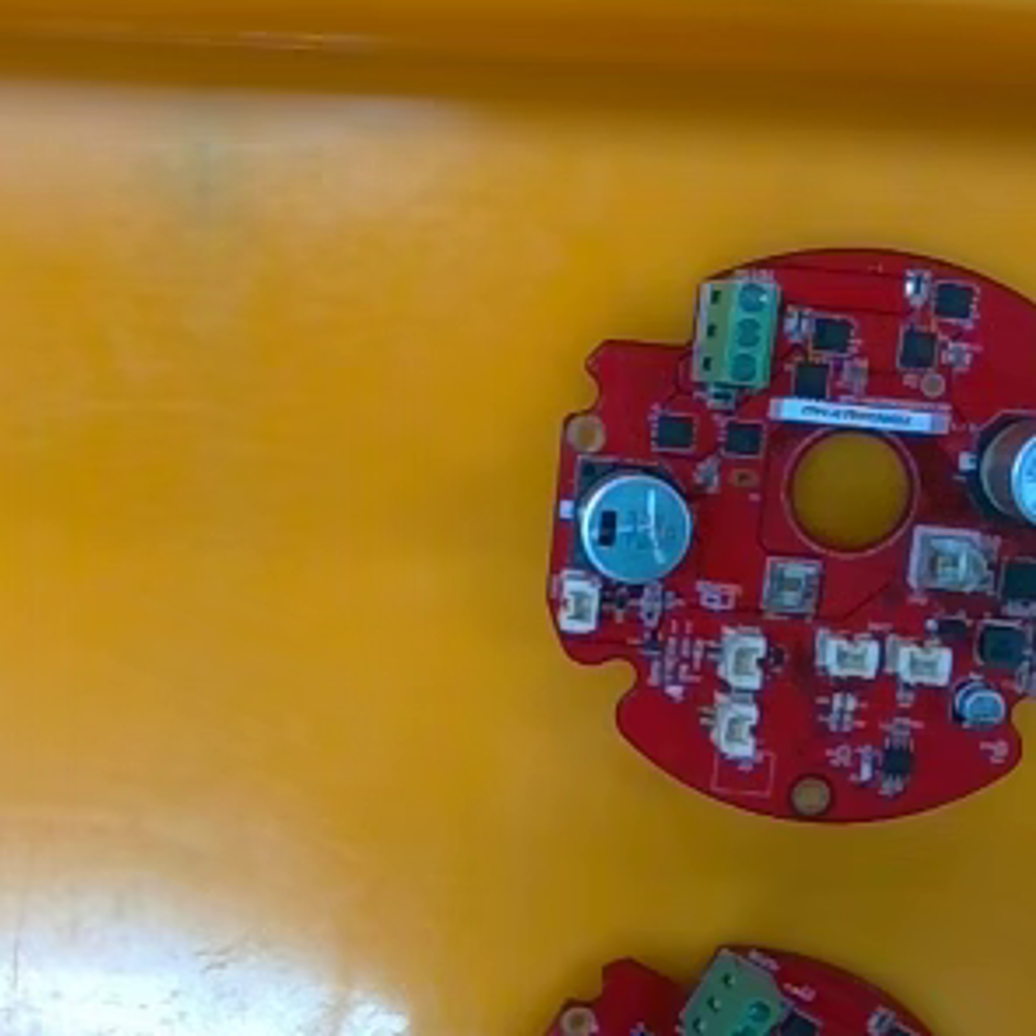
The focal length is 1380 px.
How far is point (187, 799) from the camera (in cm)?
24.7
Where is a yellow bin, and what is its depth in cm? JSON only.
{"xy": [148, 138], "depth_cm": 21.4}
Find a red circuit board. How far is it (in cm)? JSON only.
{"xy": [925, 362], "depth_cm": 21.4}
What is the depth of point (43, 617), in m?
0.239
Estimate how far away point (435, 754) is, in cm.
24.2
